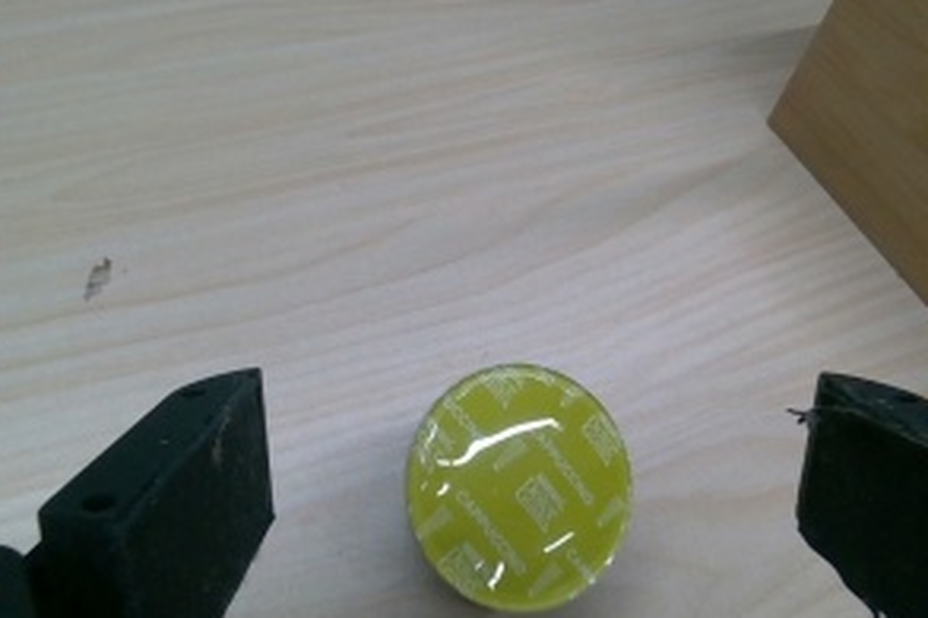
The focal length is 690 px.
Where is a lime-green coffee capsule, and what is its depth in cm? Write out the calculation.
Position in the image: (517, 483)
Edge pixels: (521, 366), (521, 610)
Size in pixels = 610 - 366 = 244 px
Physical size ≈ 5.2 cm
Distance from the camera = focal length × physical size / size in pixels = 690 × 5.2 / 244 = 14.7 cm
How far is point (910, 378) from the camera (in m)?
0.219
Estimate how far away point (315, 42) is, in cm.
28.2
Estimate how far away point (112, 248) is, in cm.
21.5
